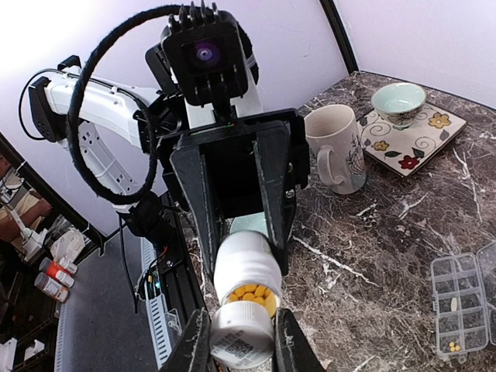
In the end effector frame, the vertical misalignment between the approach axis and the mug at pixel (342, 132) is 0.3 cm up.
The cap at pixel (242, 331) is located 1.6 cm from the end effector's fingertips.
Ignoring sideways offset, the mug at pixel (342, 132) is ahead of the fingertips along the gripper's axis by 29.7 cm.
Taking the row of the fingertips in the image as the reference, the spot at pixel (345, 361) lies below it.
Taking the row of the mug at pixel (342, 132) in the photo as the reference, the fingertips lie below it.
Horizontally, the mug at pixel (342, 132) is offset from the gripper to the right.
